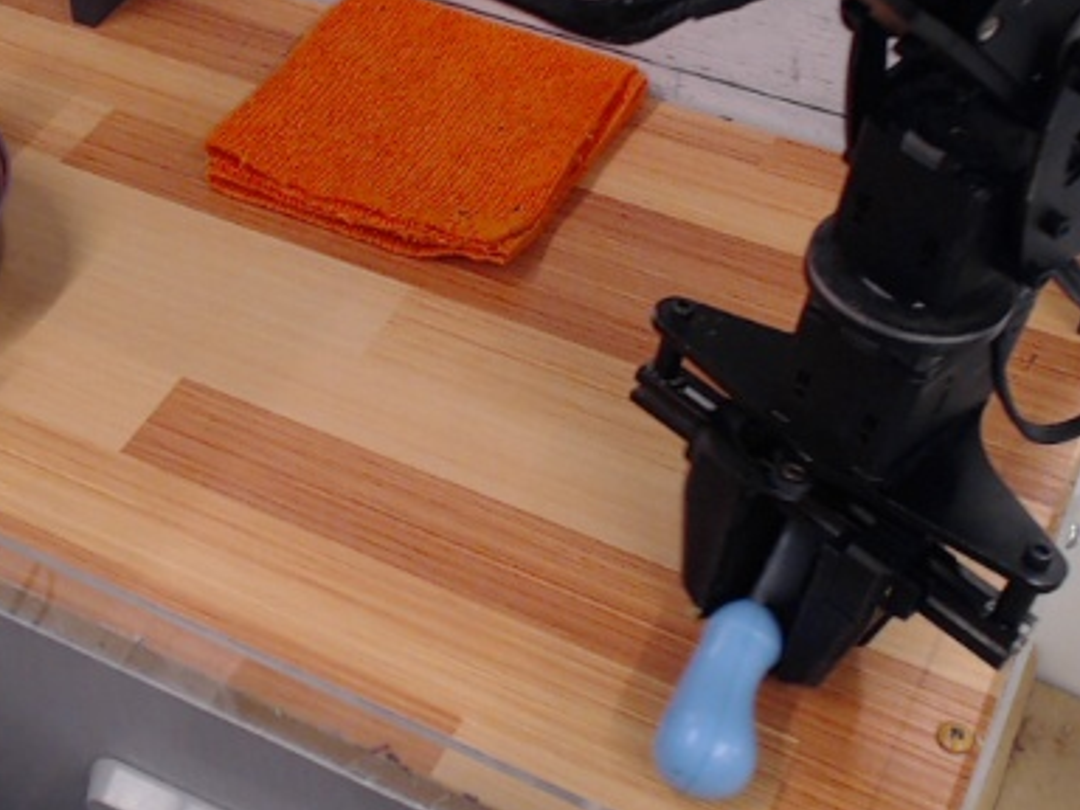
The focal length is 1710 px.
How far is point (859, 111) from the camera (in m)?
0.33
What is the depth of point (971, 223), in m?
0.31
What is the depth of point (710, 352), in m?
0.38
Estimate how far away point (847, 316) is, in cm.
32.6
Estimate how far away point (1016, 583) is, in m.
0.34
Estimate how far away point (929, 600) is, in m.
0.36
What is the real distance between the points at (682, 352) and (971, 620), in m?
0.09
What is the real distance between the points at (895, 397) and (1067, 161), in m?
0.06
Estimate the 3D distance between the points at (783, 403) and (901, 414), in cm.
2.9
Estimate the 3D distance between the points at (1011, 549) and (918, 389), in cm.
4.0
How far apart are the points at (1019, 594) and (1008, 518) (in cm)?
1.5
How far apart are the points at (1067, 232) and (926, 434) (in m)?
0.06
